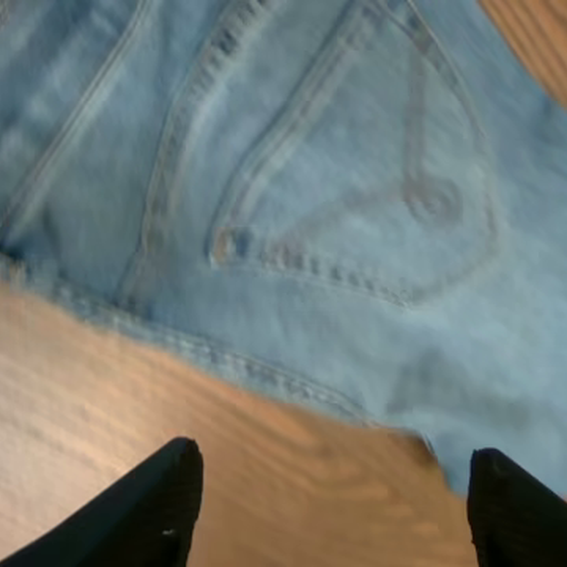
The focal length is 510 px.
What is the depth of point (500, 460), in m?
0.084
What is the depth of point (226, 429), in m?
0.293
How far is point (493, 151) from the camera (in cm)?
30.5
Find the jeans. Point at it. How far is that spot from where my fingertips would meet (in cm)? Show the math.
Where the fingertips would meet: pixel (333, 465), depth ~ 9.5 cm
Jeans: pixel (285, 180), depth ~ 26.7 cm
Ahead = object depth - fingertip depth = 26.7 - 9.5 = 17.2 cm
Right of the fingertips ~ -2.7 cm
Down from the fingertips ~ -8.8 cm
Total distance = sqrt(ahead**2 + right**2 + down**2) = sqrt(17.2**2 + (-2.7)**2 + (-8.8)**2) = 19.5 cm
